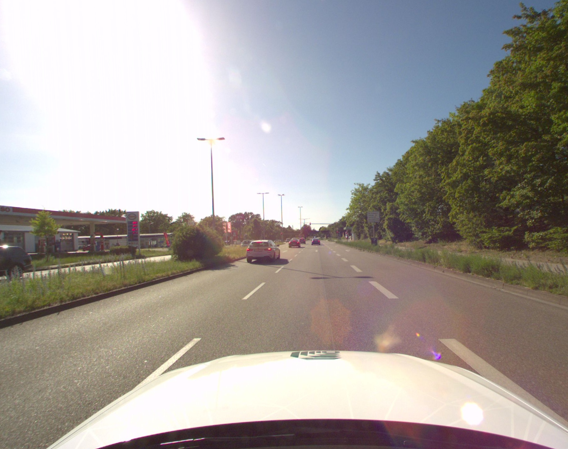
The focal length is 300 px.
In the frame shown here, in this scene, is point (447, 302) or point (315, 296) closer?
point (447, 302)

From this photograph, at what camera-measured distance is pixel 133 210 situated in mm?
46376

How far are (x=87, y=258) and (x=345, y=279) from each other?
115 feet

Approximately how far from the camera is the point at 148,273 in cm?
1160

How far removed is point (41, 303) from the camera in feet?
22.6

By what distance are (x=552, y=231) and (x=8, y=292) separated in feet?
64.4

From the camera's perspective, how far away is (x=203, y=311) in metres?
6.34

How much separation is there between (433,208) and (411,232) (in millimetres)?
12719

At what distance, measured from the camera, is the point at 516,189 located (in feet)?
43.9

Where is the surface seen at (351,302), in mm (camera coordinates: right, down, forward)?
(1559, 1757, 6708)

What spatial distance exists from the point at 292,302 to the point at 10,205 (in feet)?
144

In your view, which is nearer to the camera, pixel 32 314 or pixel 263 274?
pixel 32 314

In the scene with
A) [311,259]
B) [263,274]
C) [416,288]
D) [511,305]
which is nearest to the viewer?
[511,305]

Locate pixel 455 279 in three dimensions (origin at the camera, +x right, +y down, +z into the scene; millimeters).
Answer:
(5980, 1870, 9837)

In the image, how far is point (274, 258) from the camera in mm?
19141

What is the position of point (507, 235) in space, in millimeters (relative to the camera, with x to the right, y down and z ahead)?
(11717, 538, 14692)

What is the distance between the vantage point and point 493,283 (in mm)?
8430

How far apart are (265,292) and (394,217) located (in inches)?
1207

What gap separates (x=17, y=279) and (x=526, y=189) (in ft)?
61.8

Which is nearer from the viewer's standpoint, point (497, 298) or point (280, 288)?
point (497, 298)

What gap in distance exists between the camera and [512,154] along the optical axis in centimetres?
1228

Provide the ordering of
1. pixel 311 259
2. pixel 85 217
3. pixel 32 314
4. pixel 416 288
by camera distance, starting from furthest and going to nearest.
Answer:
pixel 85 217 > pixel 311 259 > pixel 416 288 > pixel 32 314

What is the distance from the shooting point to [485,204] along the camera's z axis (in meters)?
17.6
